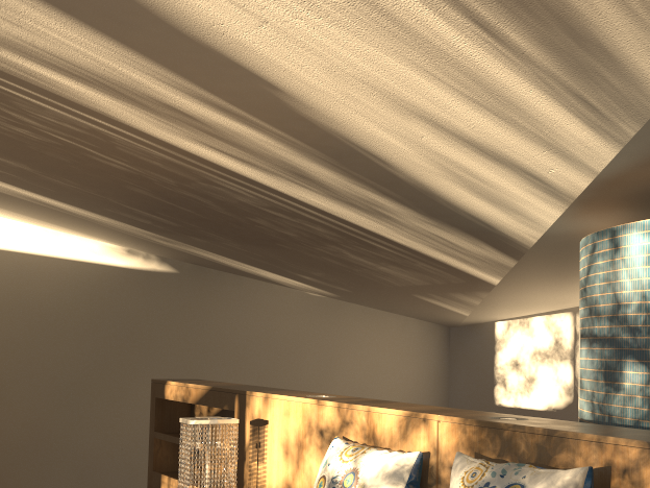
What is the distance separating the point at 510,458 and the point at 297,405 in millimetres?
1407

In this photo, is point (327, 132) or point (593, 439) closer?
point (593, 439)

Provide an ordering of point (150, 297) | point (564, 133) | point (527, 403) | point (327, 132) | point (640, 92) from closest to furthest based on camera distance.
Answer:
point (640, 92)
point (564, 133)
point (327, 132)
point (150, 297)
point (527, 403)

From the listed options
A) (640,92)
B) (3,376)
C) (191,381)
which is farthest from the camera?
(3,376)

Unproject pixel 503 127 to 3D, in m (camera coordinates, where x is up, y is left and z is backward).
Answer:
(0.42, -0.65, -3.35)

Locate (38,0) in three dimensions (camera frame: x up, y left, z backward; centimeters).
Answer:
(76, 89, -293)

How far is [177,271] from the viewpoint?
775 centimetres

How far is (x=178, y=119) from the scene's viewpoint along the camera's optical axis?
3895 mm

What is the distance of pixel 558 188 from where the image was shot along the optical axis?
3.97 metres

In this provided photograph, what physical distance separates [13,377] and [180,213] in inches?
88.3

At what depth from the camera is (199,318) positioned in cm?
781

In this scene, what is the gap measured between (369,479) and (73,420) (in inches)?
177

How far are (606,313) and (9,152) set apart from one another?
10.4ft

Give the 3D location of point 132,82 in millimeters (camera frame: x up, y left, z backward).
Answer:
(609, 728, -3539)

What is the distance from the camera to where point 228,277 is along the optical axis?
7.98 metres

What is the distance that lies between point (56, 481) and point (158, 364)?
121 cm

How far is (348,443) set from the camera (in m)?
3.61

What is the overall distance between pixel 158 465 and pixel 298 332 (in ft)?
9.38

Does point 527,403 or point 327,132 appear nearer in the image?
point 327,132

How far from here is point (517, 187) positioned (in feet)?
13.3

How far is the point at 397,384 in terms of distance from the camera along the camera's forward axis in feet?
28.9

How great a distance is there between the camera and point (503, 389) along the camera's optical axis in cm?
845

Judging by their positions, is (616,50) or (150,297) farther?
(150,297)
